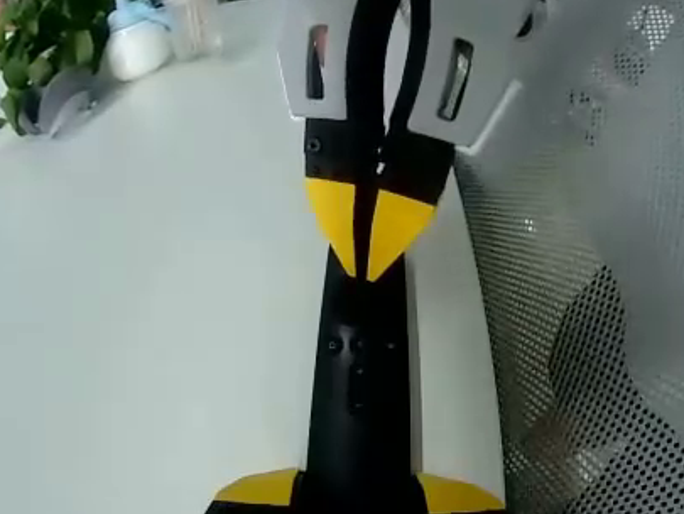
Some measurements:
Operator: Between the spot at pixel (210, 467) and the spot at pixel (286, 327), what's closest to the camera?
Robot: The spot at pixel (210, 467) is closer to the camera.
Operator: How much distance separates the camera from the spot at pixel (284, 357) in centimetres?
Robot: Roughly 15.1 cm from the viewpoint.
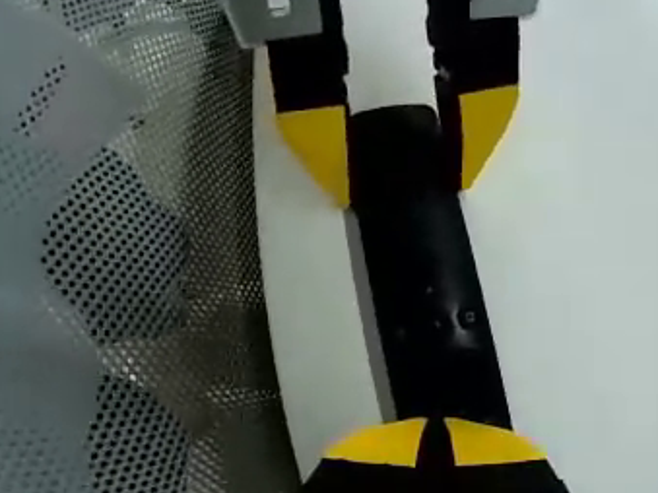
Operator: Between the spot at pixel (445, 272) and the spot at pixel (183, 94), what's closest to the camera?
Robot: The spot at pixel (445, 272) is closer to the camera.
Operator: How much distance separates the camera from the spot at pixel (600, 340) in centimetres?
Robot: Roughly 13.0 cm from the viewpoint.
